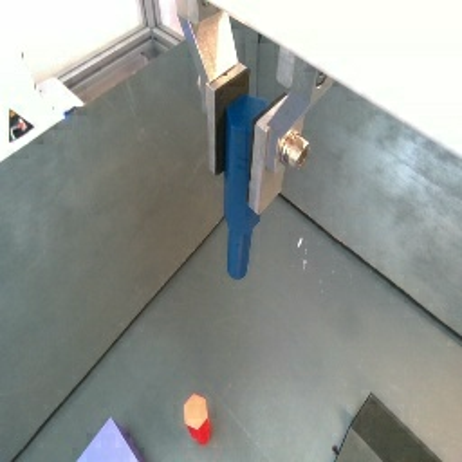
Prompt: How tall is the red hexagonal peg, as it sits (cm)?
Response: 10.0 centimeters

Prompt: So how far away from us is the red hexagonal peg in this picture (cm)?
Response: 24.6 centimeters

